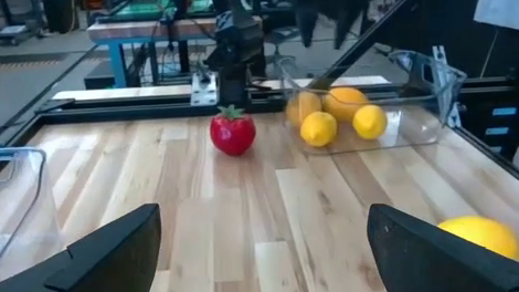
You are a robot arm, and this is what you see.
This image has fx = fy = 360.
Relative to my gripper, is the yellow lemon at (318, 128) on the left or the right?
right
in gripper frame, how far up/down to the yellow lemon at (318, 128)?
down by 8.3 centimetres
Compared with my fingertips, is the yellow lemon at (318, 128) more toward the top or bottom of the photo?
top
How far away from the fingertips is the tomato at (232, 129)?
41.3 centimetres
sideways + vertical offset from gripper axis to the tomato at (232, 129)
left by 1.7 centimetres / down by 8.1 centimetres
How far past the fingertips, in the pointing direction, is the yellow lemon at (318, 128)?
42.2 centimetres
